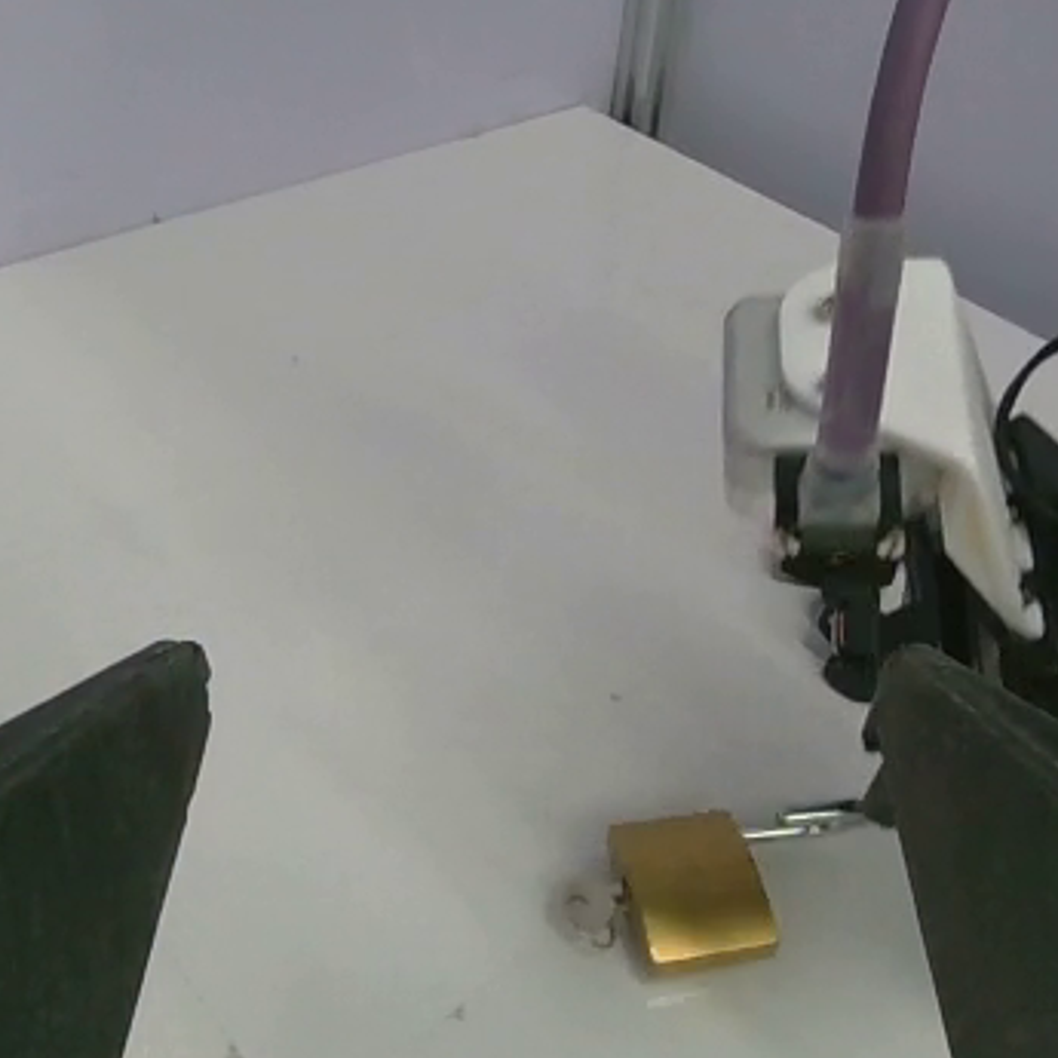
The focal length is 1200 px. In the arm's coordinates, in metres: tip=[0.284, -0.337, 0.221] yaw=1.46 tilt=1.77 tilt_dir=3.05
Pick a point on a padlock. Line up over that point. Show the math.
Padlock: pixel (694, 903)
Going straight down, the gripper lands: below the picture
Gap right in the picture ≈ 0.065 m
Gap up in the picture ≈ 0.096 m
Picture right, in the arm's axes = (cos(yaw), sin(yaw)) = (cos(1.46), sin(1.46)) = (0.111, 0.994)
Picture up, in the arm's axes = (-sin(yaw), cos(yaw)) = (-0.994, 0.111)
Move = gap right · picture right + gap up · picture up = 0.065 · (0.111, 0.994) + 0.096 · (-0.994, 0.111) = (-0.088, 0.075) m
Goal = tip + move = (0.284, -0.337) + (-0.088, 0.075) = (0.196, -0.262) m
Length of the move = √((-0.088)² + 0.075²) = 0.116 m
Lined up to begin with (within 0.02 m)? 0.116 ≥ 0.02, so no
